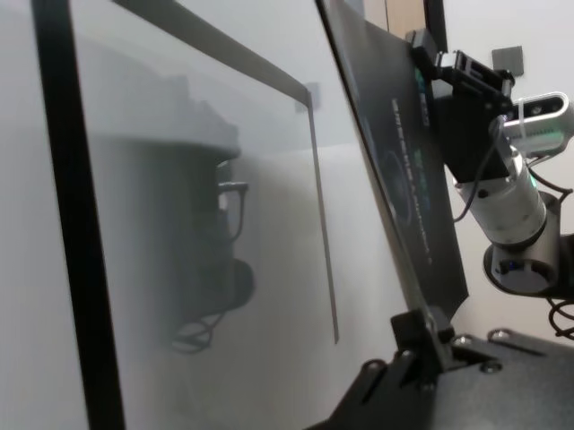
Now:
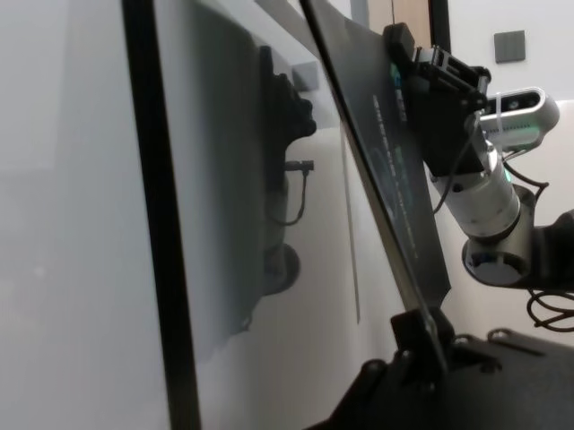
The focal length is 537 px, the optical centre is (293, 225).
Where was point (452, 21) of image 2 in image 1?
[450, 39]
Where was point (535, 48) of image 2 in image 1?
[533, 63]
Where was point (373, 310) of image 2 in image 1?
[356, 328]
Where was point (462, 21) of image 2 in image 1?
[459, 38]
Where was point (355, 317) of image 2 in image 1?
[332, 336]
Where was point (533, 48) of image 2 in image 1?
[530, 65]
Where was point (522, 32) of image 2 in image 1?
[519, 48]
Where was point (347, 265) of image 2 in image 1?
[322, 286]
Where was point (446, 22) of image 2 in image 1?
[443, 40]
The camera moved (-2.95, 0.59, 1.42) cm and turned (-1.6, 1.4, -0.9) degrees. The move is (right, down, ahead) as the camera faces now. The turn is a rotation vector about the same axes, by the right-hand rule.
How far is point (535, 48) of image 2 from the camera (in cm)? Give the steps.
Same point in image 1: (533, 63)
Lens distortion: small
Corrected for the turn = (533, 63) rotated by (1.6, -1.4, 0.9) degrees = (522, 52)
Parallax in x = 522 - 535 = -13 px
Pixels from centre = 522 - 293 = 229 px
Depth = (focal length * move right - pixels from centre * move ahead) / parallax = (537 * (-2.95) - 229 * 1.42) / (-13) = (-1584.15 - 325.18) / (-13) = -1909.33 / (-13) = 146.9 cm
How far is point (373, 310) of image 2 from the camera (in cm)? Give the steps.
Same point in image 1: (356, 328)
Lens distortion: small
Corrected for the turn = (356, 328) rotated by (1.6, -1.4, 0.9) degrees = (341, 313)
Parallax in x = 341 - 373 = -32 px
Pixels from centre = 341 - 293 = 48 px
Depth = (focal length * move right - pixels from centre * move ahead) / parallax = (537 * (-2.95) - 48 * 1.42) / (-32) = (-1584.15 - 68.16) / (-32) = -1652.31 / (-32) = 51.6 cm
